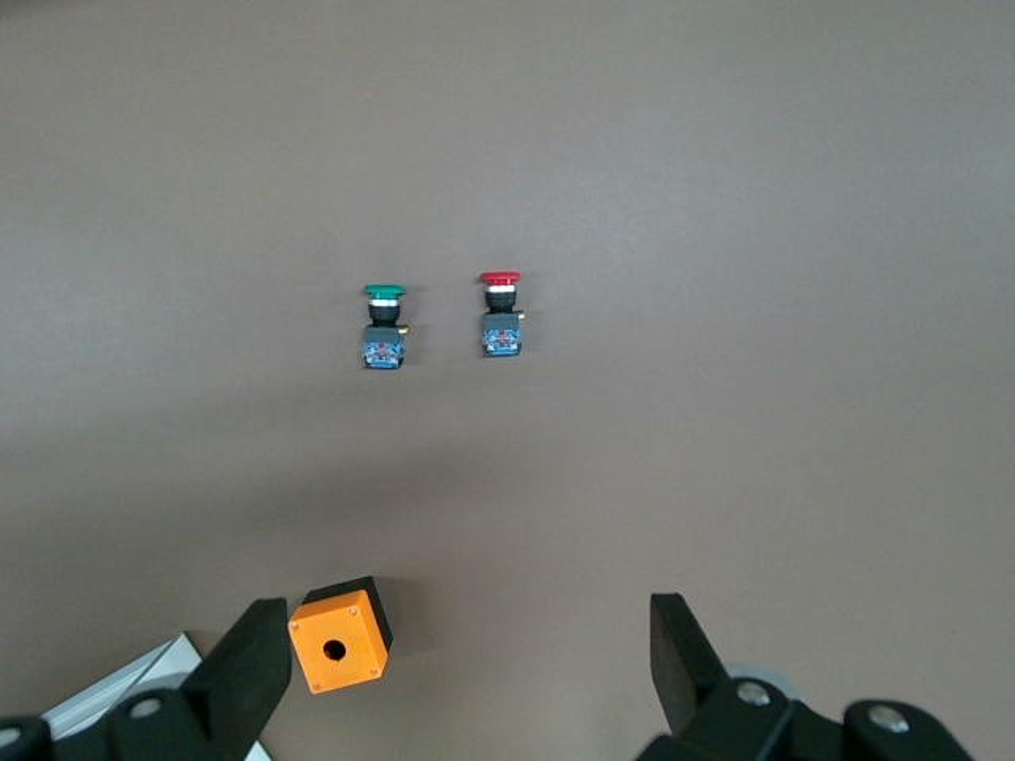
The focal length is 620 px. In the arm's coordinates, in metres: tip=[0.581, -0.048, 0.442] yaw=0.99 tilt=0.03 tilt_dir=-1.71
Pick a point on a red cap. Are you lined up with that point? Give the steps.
Red cap: at (495, 278)
Going straight down, the gripper lands at: (508, 384)
Gap right in the picture ≈ -0.010 m
Gap up in the picture ≈ 0.103 m
Picture right, in the arm's axes = (cos(yaw), sin(yaw)) = (cos(0.99), sin(0.99)) = (0.549, 0.836)
Picture up, in the arm's axes = (-sin(yaw), cos(yaw)) = (-0.836, 0.549)
Move = gap right × picture right + gap up × picture up = -0.010 × (0.549, 0.836) + 0.103 × (-0.836, 0.549) = (-0.092, 0.048) m
Goal = tip + move = (0.581, -0.048) + (-0.092, 0.048) = (0.489, 0.000) m
Length of the move = √((-0.092)² + 0.048²) = 0.104 m
Lined up (within 0.02 m)? 0.104 ≥ 0.02, so no
